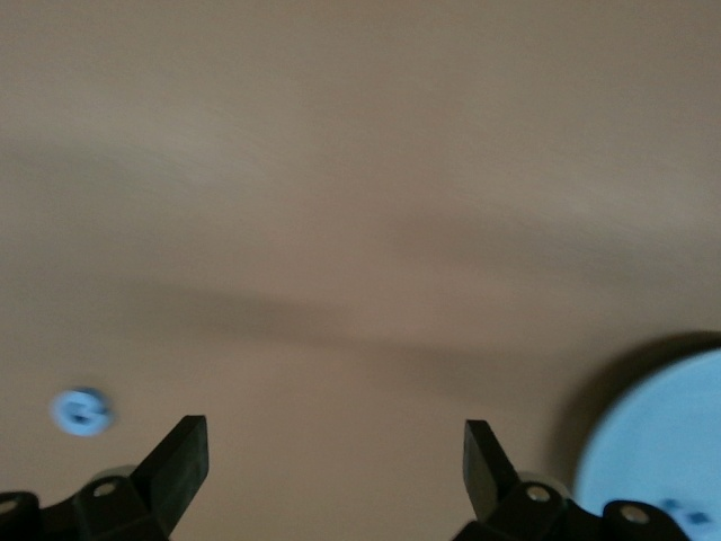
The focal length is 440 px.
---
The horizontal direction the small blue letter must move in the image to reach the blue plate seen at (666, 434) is right.
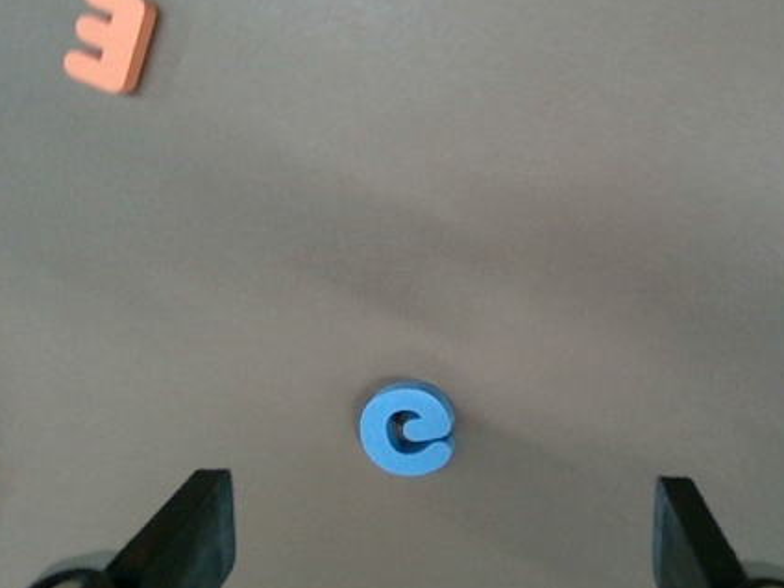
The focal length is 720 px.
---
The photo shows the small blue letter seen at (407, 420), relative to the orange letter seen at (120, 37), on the right.
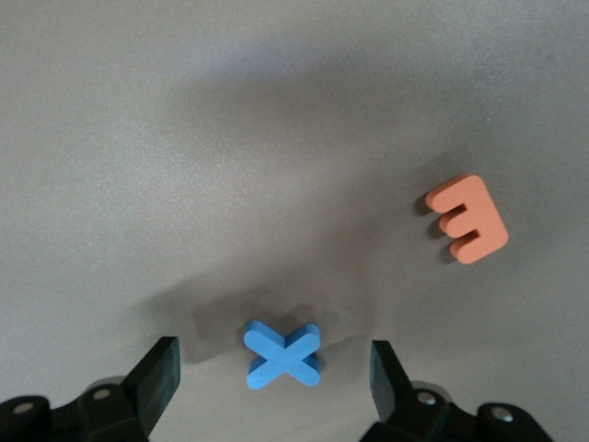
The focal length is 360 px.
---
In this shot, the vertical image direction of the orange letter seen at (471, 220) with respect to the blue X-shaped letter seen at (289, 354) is up.
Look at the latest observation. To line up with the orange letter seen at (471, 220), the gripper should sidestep right.
